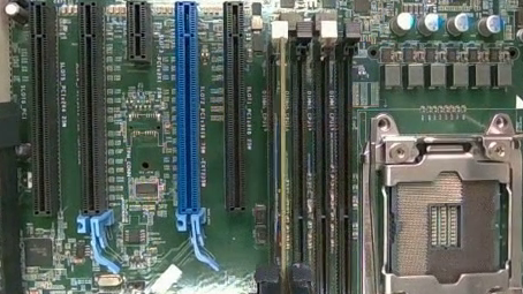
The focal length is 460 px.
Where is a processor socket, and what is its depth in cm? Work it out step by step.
Position in the image: (441, 219)
Endpoints: (362, 223), (521, 223)
Apparent span = 521 - 362 = 159 px
Actual span ≈ 7.6 cm
Distance = focal length * actual span / apparent span = 460 * 7.6 / 159 = 22.0 cm
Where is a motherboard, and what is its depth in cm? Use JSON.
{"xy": [247, 93], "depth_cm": 20.1}
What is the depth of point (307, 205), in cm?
20.2
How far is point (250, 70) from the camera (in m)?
0.201
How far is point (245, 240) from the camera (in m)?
0.203
